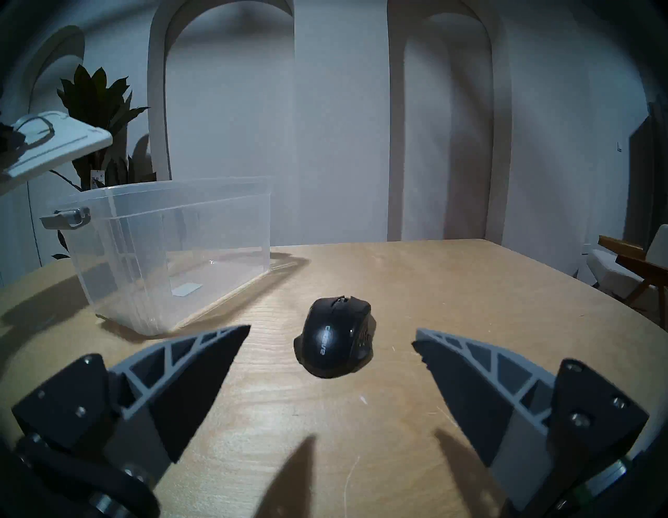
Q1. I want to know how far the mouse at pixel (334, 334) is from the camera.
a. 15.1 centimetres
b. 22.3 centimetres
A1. b. 22.3 centimetres

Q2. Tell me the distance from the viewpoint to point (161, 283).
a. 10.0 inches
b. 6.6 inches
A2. a. 10.0 inches

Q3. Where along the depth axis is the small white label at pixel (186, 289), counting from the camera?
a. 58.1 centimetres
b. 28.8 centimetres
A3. b. 28.8 centimetres

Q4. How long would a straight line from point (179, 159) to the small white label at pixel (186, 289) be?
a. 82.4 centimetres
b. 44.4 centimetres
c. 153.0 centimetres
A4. c. 153.0 centimetres

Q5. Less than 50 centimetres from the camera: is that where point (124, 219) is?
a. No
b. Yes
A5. b. Yes

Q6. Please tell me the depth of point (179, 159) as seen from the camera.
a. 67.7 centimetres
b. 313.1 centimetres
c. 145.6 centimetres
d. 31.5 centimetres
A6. c. 145.6 centimetres

